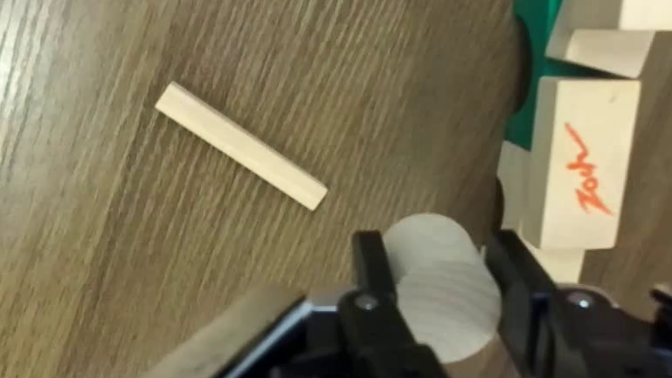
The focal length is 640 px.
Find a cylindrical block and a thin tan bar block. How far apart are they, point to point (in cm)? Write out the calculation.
Cylindrical block: pixel (448, 310), depth: about 15.9 cm
Thin tan bar block: pixel (240, 145), depth: about 23.3 cm
Difference across the image: about 7.9 cm
Depth difference = 23.3 - 15.9 = 7.4 cm
Distance = sqrt(difference across the image^2 + depth difference^2) = sqrt(7.9^2 + 7.4^2) = 10.8 cm
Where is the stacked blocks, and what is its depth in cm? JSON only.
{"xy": [583, 162], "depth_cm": 21.9}
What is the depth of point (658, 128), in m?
0.28
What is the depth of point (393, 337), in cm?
11.0
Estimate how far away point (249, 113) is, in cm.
24.7
